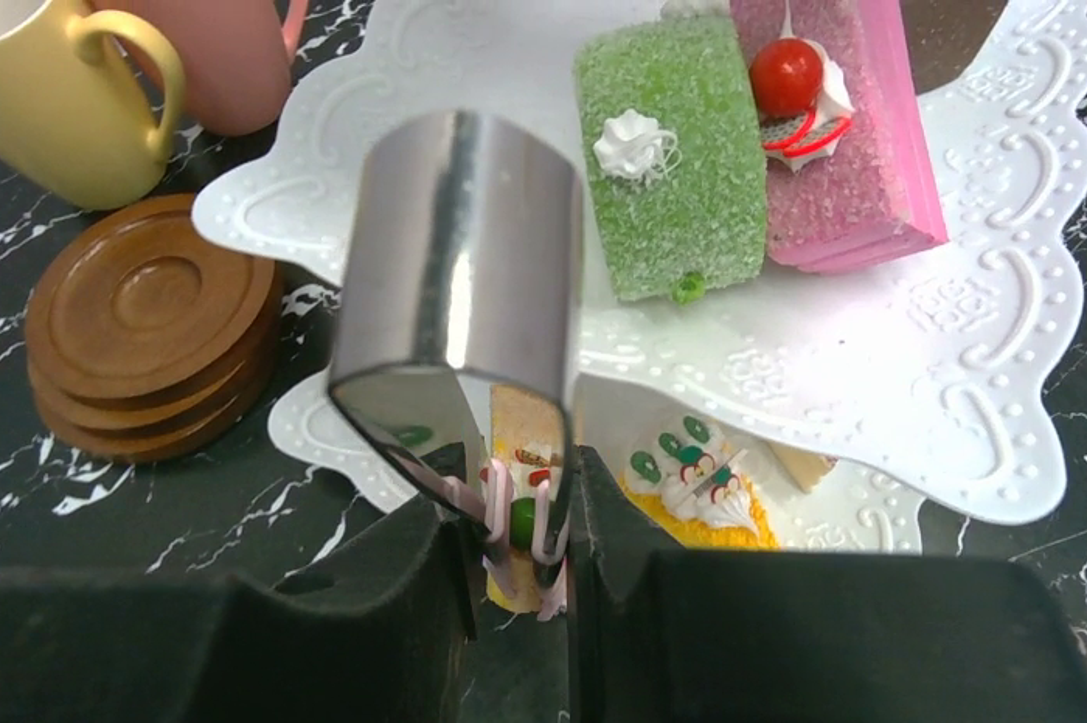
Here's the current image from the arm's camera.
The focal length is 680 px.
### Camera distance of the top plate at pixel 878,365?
14 cm

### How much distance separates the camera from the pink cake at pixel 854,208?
13 cm

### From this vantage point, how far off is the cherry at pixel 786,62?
12 cm

